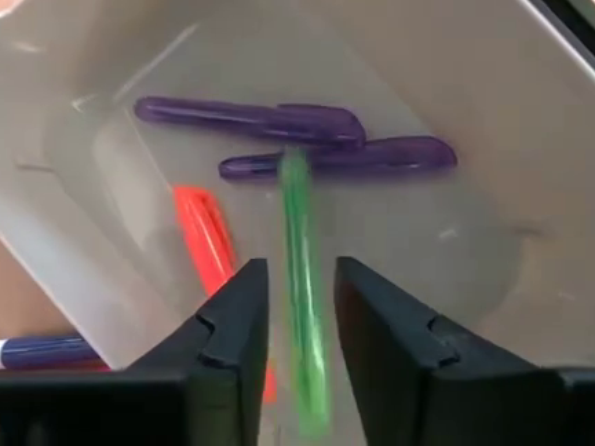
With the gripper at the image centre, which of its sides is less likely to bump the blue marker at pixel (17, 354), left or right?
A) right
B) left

A)

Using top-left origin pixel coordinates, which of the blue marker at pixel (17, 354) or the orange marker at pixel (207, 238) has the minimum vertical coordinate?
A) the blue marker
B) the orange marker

B)

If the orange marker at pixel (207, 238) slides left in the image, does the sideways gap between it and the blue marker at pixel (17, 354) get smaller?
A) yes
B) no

A)

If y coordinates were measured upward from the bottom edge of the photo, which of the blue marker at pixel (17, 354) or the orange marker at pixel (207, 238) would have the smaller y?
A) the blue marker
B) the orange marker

A)

